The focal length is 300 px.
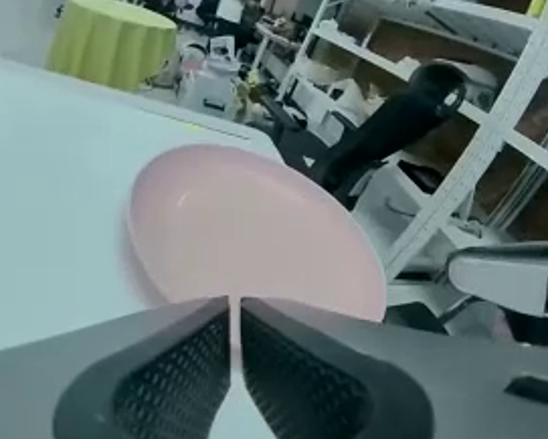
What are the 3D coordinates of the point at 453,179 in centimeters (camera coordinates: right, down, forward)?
(74.2, -13.6, 118.5)

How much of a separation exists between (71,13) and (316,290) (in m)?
1.588

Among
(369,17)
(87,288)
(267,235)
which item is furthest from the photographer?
(369,17)

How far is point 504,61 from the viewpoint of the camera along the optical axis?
1.501 metres

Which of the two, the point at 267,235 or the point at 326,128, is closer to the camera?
the point at 267,235

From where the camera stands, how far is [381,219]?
199.3 cm

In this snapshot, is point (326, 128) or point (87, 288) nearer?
point (87, 288)

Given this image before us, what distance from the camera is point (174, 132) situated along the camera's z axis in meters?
0.401

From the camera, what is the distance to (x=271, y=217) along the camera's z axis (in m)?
0.357

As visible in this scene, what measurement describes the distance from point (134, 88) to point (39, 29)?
241.4cm

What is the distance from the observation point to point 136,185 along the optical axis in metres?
0.245

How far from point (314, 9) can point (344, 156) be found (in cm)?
281.6

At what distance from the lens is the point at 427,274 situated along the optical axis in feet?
5.796

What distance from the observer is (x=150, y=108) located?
1.383 feet

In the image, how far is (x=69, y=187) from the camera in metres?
0.245

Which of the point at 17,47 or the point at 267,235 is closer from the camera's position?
the point at 267,235

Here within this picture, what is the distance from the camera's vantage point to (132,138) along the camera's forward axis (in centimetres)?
34.3

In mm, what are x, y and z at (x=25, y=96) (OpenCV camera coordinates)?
(-318, -142, 293)

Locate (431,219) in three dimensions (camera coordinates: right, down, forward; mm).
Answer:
(666, 21, 1264)

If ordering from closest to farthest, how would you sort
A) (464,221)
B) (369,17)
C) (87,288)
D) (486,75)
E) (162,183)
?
(87,288), (162,183), (464,221), (486,75), (369,17)

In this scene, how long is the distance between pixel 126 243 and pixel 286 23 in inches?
174.62

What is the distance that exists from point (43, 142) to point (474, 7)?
1.638 meters

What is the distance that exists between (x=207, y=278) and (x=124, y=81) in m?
1.395
